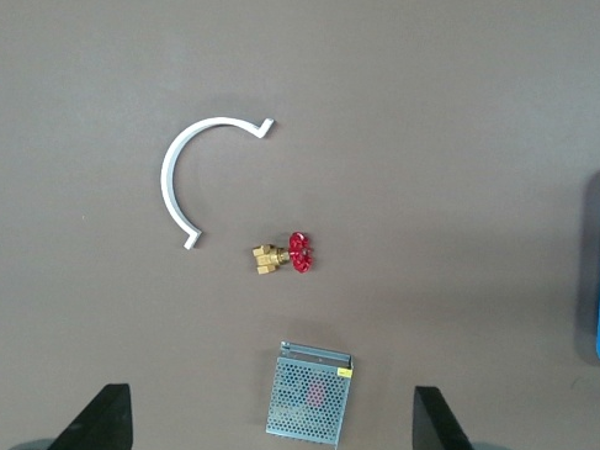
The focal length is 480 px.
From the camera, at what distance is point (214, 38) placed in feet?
2.02

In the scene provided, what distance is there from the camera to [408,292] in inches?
25.12

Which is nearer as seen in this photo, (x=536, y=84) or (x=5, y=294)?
(x=536, y=84)

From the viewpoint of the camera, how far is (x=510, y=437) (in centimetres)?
65.3

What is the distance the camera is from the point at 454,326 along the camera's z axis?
2.099ft

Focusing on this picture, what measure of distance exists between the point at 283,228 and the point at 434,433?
0.52 meters

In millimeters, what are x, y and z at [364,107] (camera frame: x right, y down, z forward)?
(82, -150, 614)

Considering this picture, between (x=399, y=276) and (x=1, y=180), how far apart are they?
0.56m

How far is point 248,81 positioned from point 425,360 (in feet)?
1.45

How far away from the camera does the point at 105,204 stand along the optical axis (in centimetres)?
64.8

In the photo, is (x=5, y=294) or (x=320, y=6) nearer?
(x=320, y=6)

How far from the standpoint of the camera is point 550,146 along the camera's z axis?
1.987ft

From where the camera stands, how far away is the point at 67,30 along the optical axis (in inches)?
24.54

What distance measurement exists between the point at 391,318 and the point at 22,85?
583 millimetres

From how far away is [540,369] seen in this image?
640mm

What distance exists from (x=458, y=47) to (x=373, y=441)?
0.54 metres

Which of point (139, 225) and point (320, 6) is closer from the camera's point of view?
point (320, 6)

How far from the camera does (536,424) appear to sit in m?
0.65

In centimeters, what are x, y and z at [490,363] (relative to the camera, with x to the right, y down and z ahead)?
(26.0, 18.8, 64.3)

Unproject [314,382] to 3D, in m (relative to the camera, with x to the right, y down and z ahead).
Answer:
(0.020, 0.209, 0.629)

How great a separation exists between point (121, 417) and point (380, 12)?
58.0 cm
